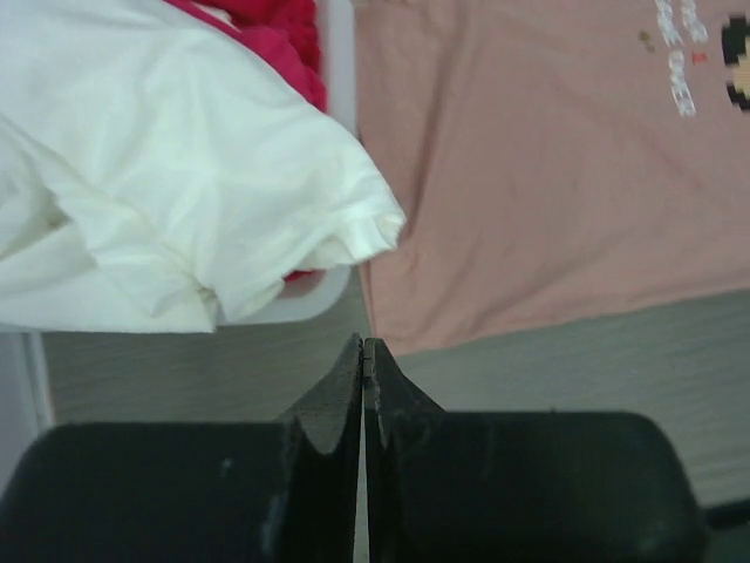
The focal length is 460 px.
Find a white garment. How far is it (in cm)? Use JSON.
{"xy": [202, 184], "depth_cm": 25.8}
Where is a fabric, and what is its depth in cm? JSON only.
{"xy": [558, 146], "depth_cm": 38.6}
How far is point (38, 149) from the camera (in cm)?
23.3
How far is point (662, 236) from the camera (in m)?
0.378
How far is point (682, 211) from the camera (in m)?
0.379
